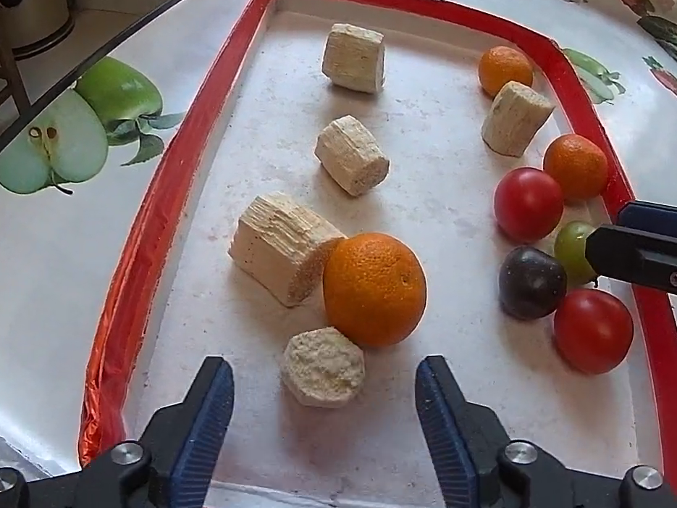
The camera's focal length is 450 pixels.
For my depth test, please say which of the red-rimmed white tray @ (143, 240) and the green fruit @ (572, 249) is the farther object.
The green fruit
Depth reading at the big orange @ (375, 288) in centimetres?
Around 12.7cm
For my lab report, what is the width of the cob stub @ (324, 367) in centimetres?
Around 2.5cm
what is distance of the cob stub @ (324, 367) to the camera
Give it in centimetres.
Around 12.6cm
